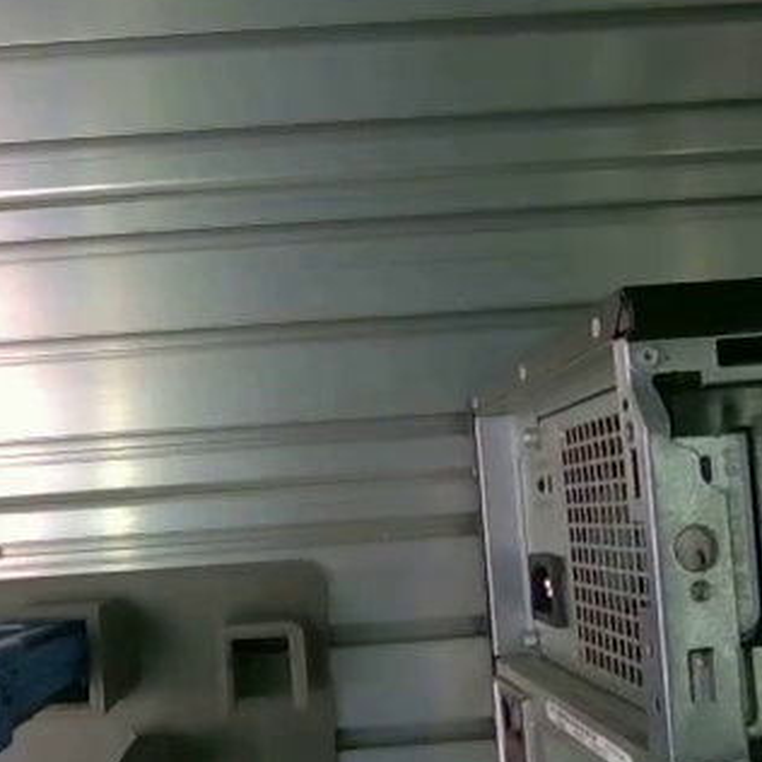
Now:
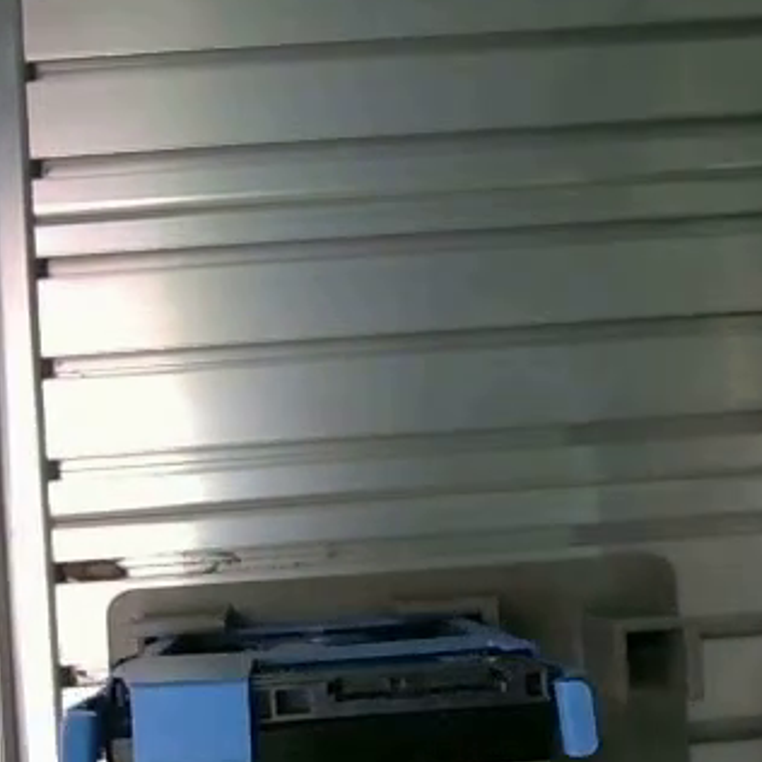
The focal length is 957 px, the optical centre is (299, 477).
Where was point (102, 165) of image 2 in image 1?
out of view
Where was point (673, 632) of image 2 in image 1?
[280, 640]
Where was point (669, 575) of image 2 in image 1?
[320, 581]
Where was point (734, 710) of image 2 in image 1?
[388, 717]
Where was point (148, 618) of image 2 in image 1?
out of view
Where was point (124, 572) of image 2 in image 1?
out of view
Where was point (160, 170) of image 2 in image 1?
out of view
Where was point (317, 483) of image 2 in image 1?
out of view
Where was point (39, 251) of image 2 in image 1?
out of view
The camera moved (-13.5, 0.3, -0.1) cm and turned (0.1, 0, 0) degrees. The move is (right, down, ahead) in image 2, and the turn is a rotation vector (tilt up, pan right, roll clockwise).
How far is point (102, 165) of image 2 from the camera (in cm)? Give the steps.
Same point in image 1: out of view, so can't triangulate
Estimated depth ≈ 37.7 cm
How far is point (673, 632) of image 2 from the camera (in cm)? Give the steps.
Same point in image 1: (280, 640)
Lens distortion: small
With the camera's turn undone = (280, 640) rotated by (-0.1, 0, 0) degrees = (280, 642)
Disparity in x = 280 - 673 = -393 px
Pixels from centre = 280 - 299 = -19 px
Depth = (focal length * move right - pixels from centre * move ahead) / disparity = (957 * (-13.5) - (-19) * (-0.1)) / (-393) = (-12919.5 - 1.9) / (-393) = -12921.4 / (-393) = 32.9 cm
